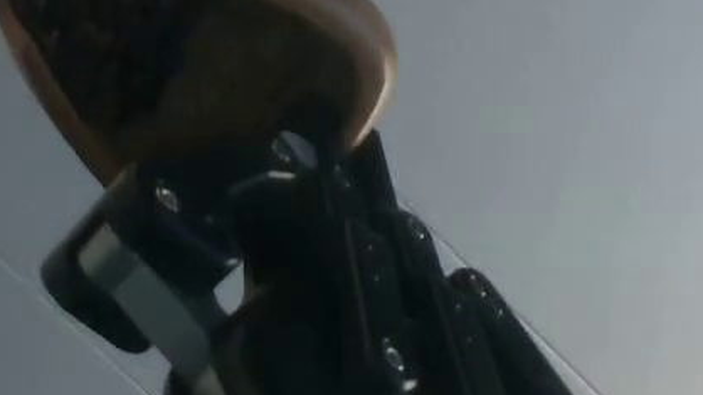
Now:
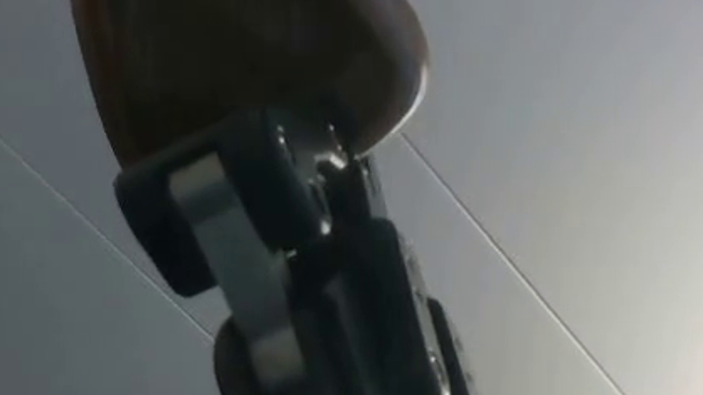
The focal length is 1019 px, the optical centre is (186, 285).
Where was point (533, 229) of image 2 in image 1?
out of view
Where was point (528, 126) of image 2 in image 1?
out of view
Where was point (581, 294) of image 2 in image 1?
out of view
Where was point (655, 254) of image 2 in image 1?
out of view
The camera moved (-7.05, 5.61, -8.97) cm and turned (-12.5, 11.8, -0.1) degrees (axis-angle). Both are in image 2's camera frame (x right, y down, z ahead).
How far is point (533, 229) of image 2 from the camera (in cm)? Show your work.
Match in image 1: out of view, so can't triangulate
Depth ≈ 148.5 cm
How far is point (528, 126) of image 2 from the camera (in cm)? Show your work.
Match in image 1: out of view, so can't triangulate
Depth ≈ 139.0 cm
